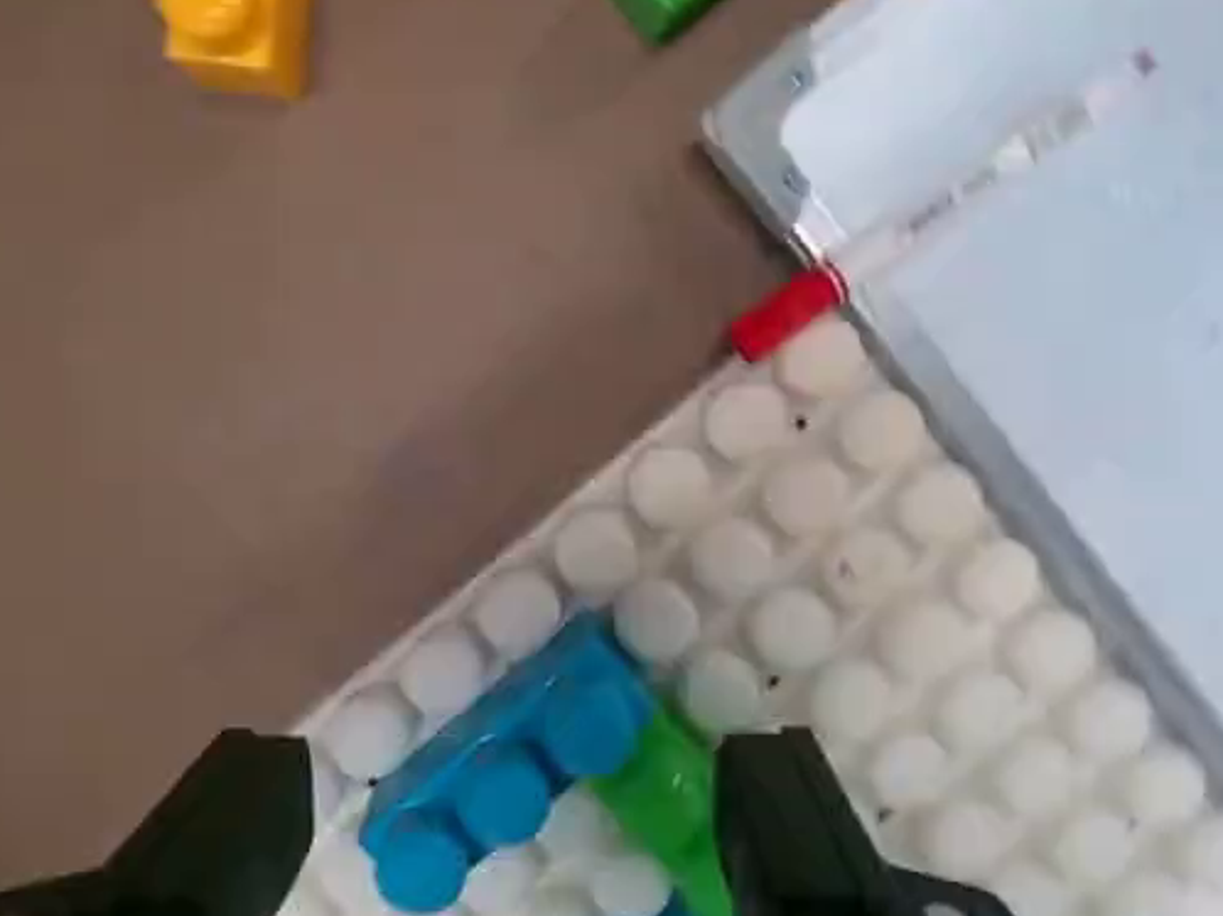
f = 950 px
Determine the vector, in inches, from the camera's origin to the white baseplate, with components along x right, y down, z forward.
[2.8, 1.4, 12.2]
